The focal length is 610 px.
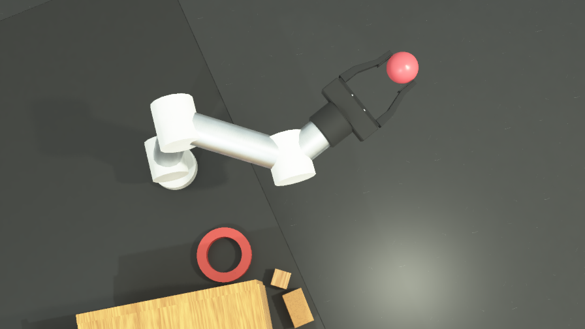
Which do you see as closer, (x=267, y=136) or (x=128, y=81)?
(x=267, y=136)

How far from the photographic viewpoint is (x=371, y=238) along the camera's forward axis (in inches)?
83.16

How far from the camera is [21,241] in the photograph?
1331 millimetres

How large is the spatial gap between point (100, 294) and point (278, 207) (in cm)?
91.0

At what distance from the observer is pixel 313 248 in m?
2.105

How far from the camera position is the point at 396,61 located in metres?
1.077

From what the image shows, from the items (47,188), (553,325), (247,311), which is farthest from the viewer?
(553,325)

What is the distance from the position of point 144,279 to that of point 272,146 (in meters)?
0.472

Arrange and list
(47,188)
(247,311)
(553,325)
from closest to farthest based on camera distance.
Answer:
(247,311), (47,188), (553,325)

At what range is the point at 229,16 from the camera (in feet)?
7.474

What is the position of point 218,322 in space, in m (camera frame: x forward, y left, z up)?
(1.049, 0.127, -0.271)

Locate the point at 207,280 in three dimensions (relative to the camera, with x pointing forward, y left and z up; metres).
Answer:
(1.315, 0.182, -0.249)

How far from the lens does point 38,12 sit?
1.440m

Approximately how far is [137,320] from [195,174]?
1.282 ft

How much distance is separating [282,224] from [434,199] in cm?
53.9

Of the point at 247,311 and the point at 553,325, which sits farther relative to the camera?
the point at 553,325

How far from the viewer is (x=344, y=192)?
214.5 centimetres

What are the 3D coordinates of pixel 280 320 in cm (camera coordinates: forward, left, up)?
(129.9, 2.6, -33.1)

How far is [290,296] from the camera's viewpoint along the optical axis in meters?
1.271

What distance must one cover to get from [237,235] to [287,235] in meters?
0.814

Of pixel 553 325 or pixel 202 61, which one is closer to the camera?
pixel 202 61

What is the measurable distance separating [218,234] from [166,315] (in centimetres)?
28.8

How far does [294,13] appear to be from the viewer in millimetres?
2282
